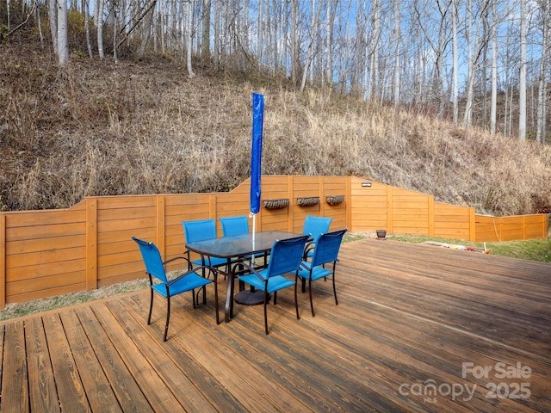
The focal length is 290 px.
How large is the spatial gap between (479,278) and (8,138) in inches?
293

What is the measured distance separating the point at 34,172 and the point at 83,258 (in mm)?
1468

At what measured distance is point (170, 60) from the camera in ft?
37.7

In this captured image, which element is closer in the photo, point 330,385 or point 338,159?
point 330,385

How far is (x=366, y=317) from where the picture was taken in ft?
8.98

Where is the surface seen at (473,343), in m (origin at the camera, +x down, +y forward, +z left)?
(1.08, 2.29, -1.55)

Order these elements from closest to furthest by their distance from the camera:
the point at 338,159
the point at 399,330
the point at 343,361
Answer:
the point at 343,361 → the point at 399,330 → the point at 338,159

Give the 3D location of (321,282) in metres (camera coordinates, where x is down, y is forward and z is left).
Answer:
(1.01, 3.86, -0.61)

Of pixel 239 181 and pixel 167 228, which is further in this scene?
pixel 239 181

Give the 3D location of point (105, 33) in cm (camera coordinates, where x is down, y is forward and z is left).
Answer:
(-634, 1073, 625)

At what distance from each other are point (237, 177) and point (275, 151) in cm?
172

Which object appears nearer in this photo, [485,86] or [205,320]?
[205,320]

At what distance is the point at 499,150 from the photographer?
1041 centimetres

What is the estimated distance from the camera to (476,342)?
231 centimetres

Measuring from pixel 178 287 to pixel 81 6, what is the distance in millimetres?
14785

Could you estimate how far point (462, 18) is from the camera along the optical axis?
1374 centimetres

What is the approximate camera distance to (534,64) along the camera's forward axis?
15992 millimetres

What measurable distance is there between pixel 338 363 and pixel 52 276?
336cm

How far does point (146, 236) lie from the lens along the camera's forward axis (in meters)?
4.17

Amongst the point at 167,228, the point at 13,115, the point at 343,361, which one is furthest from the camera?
the point at 13,115

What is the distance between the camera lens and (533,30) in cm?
1370

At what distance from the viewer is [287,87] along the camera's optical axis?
38.1 ft

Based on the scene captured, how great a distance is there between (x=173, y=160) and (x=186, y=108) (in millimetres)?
3054
